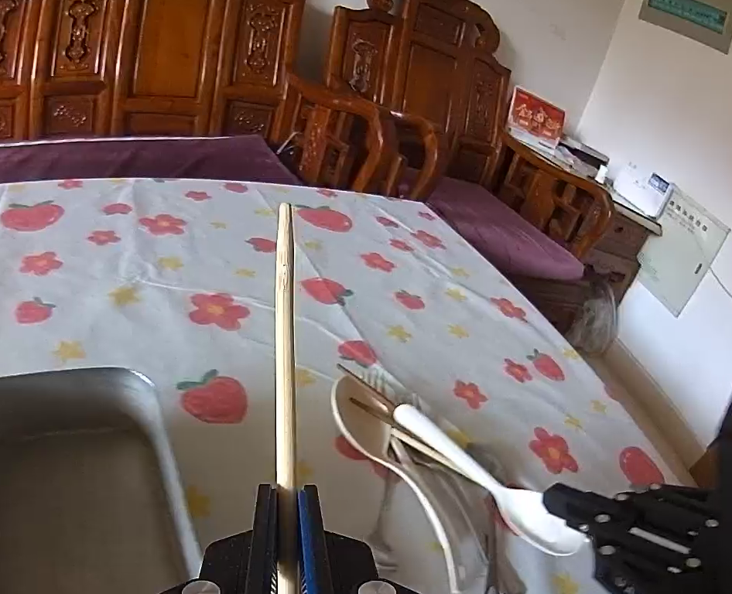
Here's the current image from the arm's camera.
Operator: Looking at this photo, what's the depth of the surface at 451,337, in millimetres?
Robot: 498 mm
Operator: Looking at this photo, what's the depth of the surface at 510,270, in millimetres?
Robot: 1108 mm
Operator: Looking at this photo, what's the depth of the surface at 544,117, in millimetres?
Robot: 1692 mm
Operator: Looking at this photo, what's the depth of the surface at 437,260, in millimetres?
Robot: 658 mm
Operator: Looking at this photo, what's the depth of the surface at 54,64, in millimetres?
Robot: 907 mm
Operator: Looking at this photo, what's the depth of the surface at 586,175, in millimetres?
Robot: 1699 mm
